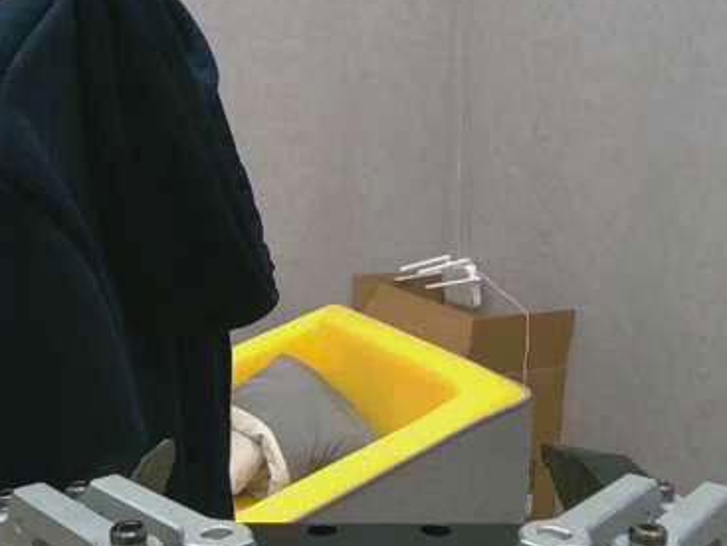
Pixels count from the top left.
Camera-to-spot at pixel (x=472, y=404) range? Roughly is fine.
1.4 m

From the camera, how far is the spot at pixel (x=379, y=232)? Roughly is fine.
2.3 m

Checking: how far is the spot at pixel (x=315, y=62) from my camera right now? Roughly is fine.
2.2 m

Figure out the depth difference between the spot at pixel (x=563, y=115) and the closer spot at pixel (x=666, y=8)
Roughly is fine.
0.3 m

Is the spot at pixel (x=462, y=105) at less than 1 m from the camera? Yes or no?
no

